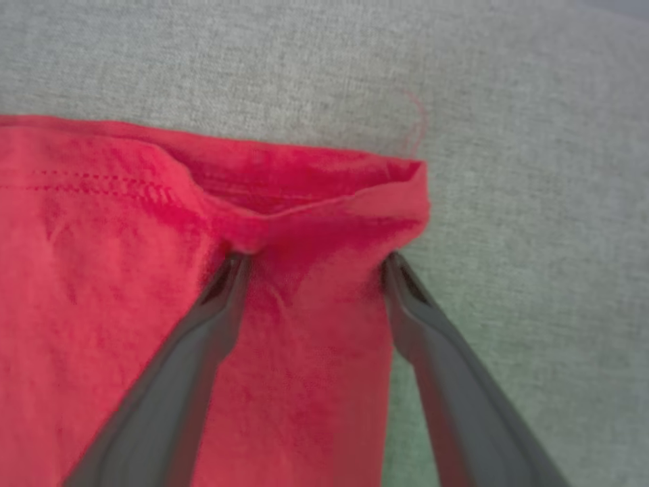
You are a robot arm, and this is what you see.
Work out how far the point at [112, 198] is from the camera's viewpoint. (in metres) About 0.111 metres.
Tell me the distance from the camera to the point at [84, 283]. (in metres) 0.108 metres.
what is distance of the point at [608, 88] to the camera
(in metres) Somewhere near 0.124 metres.
how far the point at [608, 162] from the point at [84, 283]
(in metres) ~0.192 metres
distance from camera to the point at [608, 162] (metres)? The point at [608, 162] sits about 0.122 metres away.
dist the point at [112, 198] to the point at [530, 412] (metres)? It comes to 0.161 metres.
Tell me how far into the scene the point at [476, 100] sits, measured from the camera. (in metres) Looks like 0.123 metres.
How far is the point at [530, 412] from where the picture was taken (metres)? It's roughly 0.113 metres from the lens.
